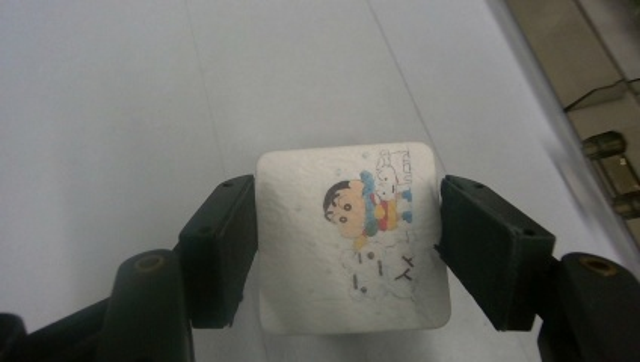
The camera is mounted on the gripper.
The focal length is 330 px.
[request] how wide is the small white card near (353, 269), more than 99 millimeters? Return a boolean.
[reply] false
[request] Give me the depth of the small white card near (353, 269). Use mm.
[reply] 85
